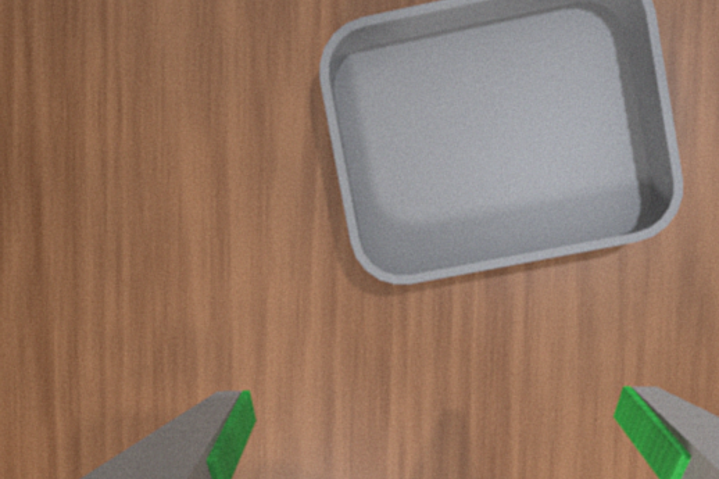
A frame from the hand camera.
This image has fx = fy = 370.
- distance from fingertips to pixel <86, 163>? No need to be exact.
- 21 cm
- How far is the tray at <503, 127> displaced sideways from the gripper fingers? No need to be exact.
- Right by 4 cm
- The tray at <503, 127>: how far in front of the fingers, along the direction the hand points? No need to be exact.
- 12 cm
